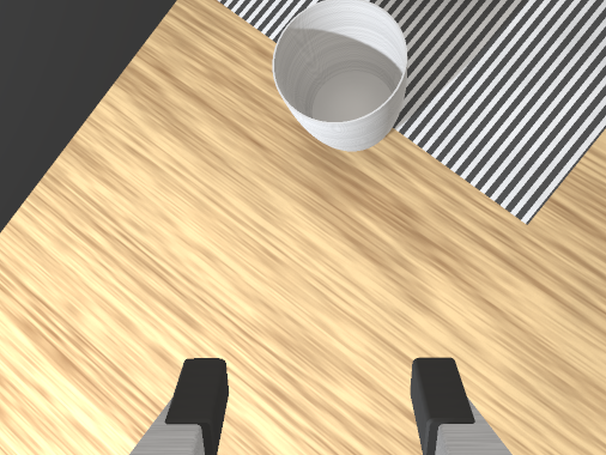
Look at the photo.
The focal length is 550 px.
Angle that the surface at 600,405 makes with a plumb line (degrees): 90
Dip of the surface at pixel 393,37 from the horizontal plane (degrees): 88
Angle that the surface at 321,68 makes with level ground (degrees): 79
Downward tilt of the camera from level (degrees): 75
